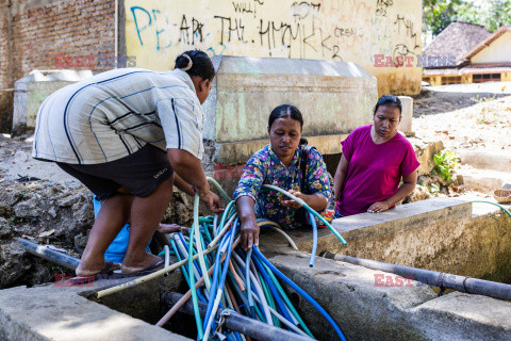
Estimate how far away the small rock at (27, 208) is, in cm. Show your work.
Edge pixels: (13, 209), (41, 209)
True span ≈ 22.5 cm
Span in pixels = 41 - 13 = 28 px
Focal length ≈ 500 px
Distance = focal length · true span / span in pixels = 500 · 22.5 / 28 = 401.8 cm
